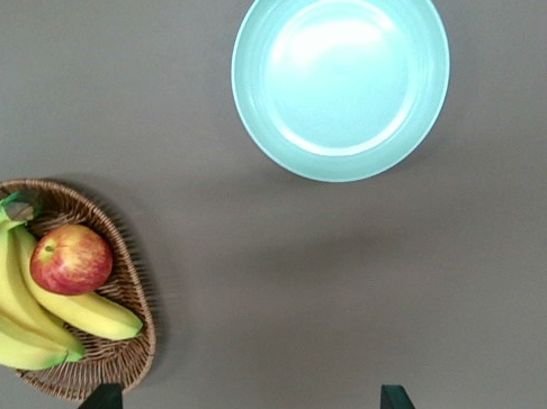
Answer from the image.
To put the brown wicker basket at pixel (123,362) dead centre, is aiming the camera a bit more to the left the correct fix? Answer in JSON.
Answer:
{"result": "yes"}
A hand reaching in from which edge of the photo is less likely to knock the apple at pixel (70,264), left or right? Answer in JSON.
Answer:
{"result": "right"}
